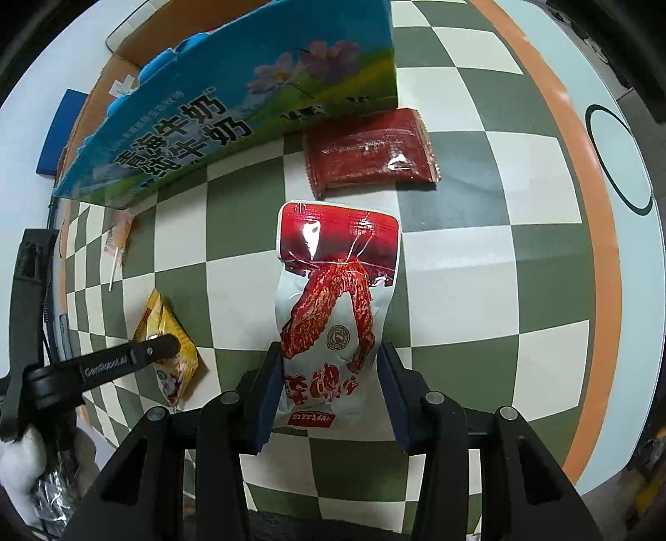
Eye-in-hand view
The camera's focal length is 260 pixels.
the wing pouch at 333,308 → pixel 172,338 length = 6 inches
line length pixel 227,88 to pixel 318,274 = 5 inches
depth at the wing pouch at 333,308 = 4 inches
